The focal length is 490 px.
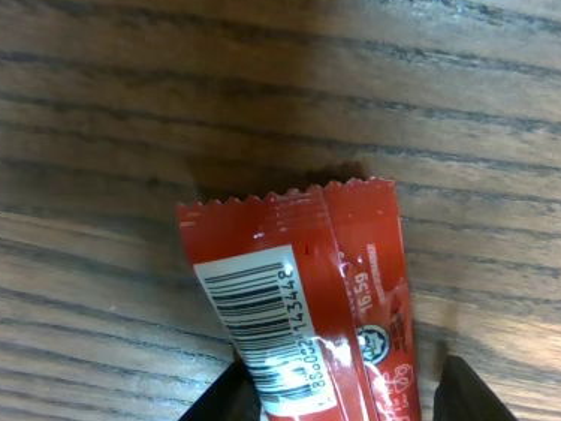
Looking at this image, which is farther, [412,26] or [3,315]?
[3,315]

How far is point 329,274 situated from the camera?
75 mm

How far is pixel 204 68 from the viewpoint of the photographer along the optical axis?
0.072 metres

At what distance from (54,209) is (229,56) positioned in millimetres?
38

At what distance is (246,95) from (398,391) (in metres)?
0.057

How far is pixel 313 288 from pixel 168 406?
0.046m

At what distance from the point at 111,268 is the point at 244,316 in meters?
0.026

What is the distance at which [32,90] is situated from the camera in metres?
0.074

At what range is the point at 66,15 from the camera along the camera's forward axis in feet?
0.229

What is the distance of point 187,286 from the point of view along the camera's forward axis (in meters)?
0.088

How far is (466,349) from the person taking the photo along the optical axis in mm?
94

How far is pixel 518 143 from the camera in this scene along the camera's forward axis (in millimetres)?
75

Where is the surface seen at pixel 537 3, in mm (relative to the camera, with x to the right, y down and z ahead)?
(37, -30, 66)

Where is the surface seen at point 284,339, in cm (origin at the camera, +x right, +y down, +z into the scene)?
(0.1, 2.1, 8.0)

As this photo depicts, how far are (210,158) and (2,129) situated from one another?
30 millimetres

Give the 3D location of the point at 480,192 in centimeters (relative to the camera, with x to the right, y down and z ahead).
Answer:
(3.4, -0.3, 7.9)

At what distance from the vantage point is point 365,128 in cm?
7.5

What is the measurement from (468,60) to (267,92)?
0.031 metres

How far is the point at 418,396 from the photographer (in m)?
0.087
